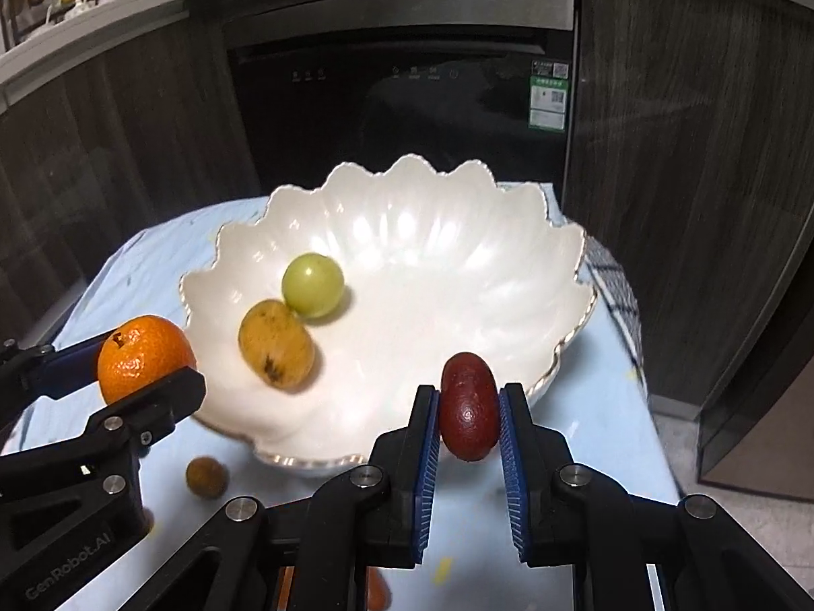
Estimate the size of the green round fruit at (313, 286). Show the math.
Actual size ~ 4.9 cm
Edge pixels: (298, 255), (328, 316)
Apparent size = sqrt((328 - 298)**2 + (316 - 255)**2) = 68 px
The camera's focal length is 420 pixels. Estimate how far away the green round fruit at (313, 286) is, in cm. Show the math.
Depth = focal length * actual size / apparent size = 420 * 4.9 / 68 = 30.3 cm
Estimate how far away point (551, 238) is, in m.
0.29
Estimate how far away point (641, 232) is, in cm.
49.5
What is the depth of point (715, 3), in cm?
28.1
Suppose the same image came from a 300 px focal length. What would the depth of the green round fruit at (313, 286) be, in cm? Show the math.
Depth = focal length * actual size / apparent size = 300 * 4.9 / 68 = 21.6 cm
